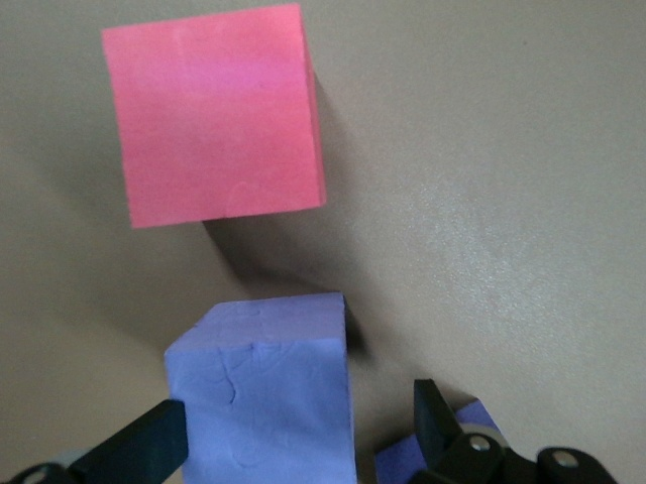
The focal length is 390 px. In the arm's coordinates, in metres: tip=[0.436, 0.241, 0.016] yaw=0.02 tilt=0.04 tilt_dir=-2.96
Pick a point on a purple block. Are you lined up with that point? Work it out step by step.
Purple block: at (262, 393)
Spot straight below the gripper: (299, 385)
Offset right in the picture ≈ -0.008 m
Offset up in the picture ≈ 0.016 m, after correcting for the viewing angle (in raw pixels, the point is below the landing spot)
Picture right, in the arm's axes = (cos(yaw), sin(yaw)) = (cos(0.02), sin(0.02)) = (1.000, 0.020)
Picture up, in the arm's axes = (-sin(yaw), cos(yaw)) = (-0.020, 1.000)
Move = offset right × picture right + offset up × picture up = -0.008 × (1.000, 0.020) + 0.016 × (-0.020, 1.000) = (-0.008, 0.016) m
Target = tip + move = (0.436, 0.241) + (-0.008, 0.016) = (0.428, 0.257) m
Distance to move = √((-0.008)² + 0.016²) = 0.018 m
Lined up (within 0.02 m)? 0.018 < 0.02, so yes
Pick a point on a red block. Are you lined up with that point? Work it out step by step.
Red block: at (212, 111)
Spot straight below the gripper: (299, 385)
Offset right in the picture ≈ -0.020 m
Offset up in the picture ≈ 0.104 m
Picture right, in the arm's axes = (cos(yaw), sin(yaw)) = (cos(0.02), sin(0.02)) = (1.000, 0.020)
Picture up, in the arm's axes = (-sin(yaw), cos(yaw)) = (-0.020, 1.000)
Move = offset right × picture right + offset up × picture up = -0.020 × (1.000, 0.020) + 0.104 × (-0.020, 1.000) = (-0.022, 0.104) m
Target = tip + move = (0.436, 0.241) + (-0.022, 0.104) = (0.414, 0.345) m
Distance to move = √((-0.022)² + 0.104²) = 0.106 m
Lined up (within 0.02 m)? 0.106 ≥ 0.02, so no
